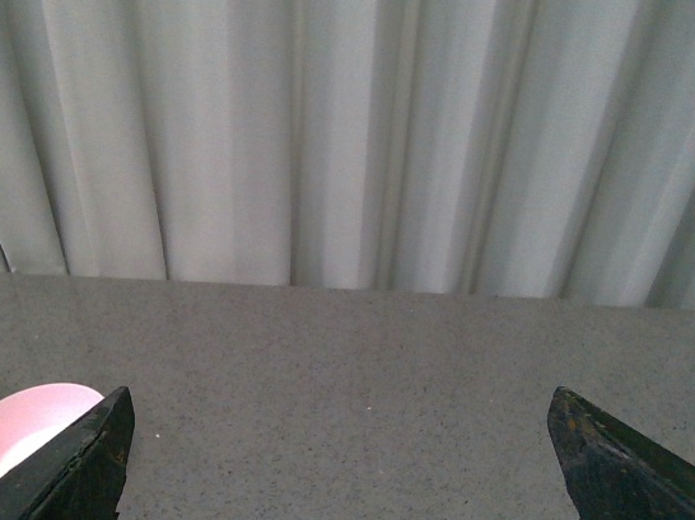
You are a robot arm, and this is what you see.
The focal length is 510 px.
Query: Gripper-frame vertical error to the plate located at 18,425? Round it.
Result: down by 27 centimeters
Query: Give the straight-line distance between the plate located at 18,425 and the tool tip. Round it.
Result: about 44 centimeters
